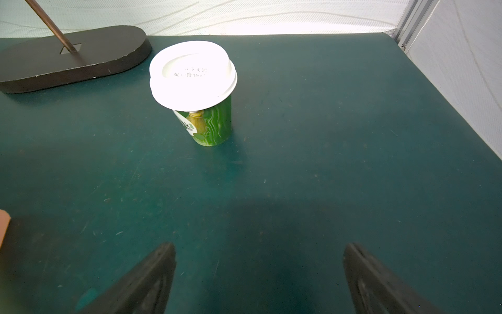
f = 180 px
Prompt: Do I correct left or right to get aligned with the yogurt lid at column 192, row 69?
Response: Left.

Prompt: up or down in the cam view to aim at the yogurt lid at column 192, row 69
Response: Up.

Prompt: The yogurt lid at column 192, row 69: how far in front of the fingers, along the direction the hand points?
Response: 0.105 m.

